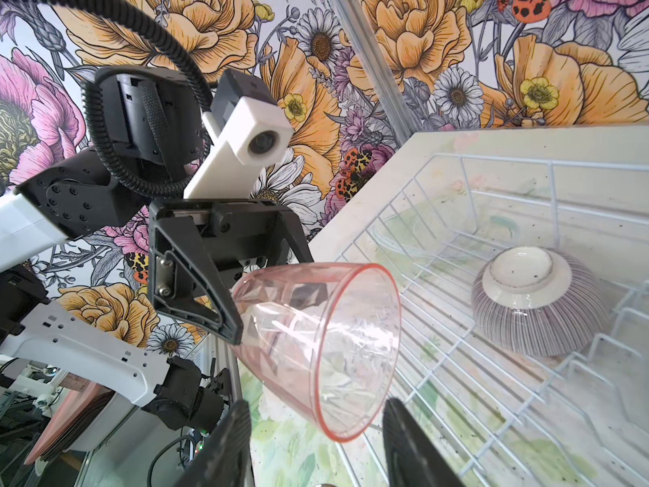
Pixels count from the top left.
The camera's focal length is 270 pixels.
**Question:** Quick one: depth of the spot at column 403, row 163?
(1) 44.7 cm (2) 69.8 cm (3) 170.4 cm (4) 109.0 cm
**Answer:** (2) 69.8 cm

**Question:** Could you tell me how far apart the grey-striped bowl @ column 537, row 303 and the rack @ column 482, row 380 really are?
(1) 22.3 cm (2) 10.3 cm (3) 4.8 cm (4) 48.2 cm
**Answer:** (2) 10.3 cm

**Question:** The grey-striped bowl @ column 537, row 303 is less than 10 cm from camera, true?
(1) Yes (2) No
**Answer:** (2) No

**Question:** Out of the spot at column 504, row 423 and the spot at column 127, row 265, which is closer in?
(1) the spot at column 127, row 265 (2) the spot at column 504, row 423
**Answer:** (2) the spot at column 504, row 423

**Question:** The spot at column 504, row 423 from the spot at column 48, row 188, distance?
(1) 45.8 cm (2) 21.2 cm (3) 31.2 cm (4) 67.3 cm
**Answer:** (1) 45.8 cm

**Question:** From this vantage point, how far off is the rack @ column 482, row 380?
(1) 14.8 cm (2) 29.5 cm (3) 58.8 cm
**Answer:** (2) 29.5 cm

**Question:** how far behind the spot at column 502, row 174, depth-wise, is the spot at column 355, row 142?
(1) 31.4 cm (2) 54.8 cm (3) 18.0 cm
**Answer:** (1) 31.4 cm

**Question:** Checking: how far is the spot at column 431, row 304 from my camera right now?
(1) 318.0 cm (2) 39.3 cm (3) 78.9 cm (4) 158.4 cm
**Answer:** (2) 39.3 cm

